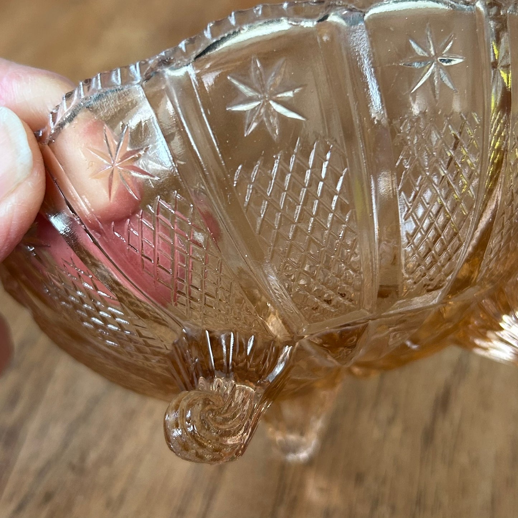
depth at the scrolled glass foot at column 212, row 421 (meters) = 0.180
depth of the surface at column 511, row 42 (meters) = 0.161
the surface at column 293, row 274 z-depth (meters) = 0.174
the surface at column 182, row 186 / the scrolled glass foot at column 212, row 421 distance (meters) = 0.048
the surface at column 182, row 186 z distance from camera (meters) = 0.164
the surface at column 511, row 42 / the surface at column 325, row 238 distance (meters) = 0.048
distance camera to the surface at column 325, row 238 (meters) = 0.170
